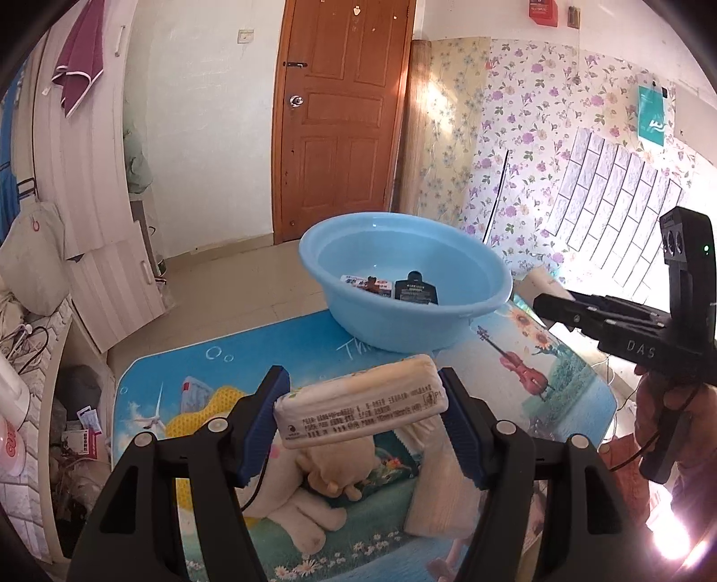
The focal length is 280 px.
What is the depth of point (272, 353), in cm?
29.1
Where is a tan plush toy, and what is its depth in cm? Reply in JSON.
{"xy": [334, 467], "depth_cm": 14.4}
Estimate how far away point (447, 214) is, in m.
1.683
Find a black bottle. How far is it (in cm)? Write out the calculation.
Position in the image: (412, 289)
Edge pixels: (394, 286), (435, 288)
Apparent size = √((435 - 394)² + (288 - 286)²) = 41 px
True size ≈ 5.8 cm
Depth = focal length × true size / apparent size = 280 × 5.8 / 41 = 39.6 cm
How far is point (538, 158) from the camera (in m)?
1.033
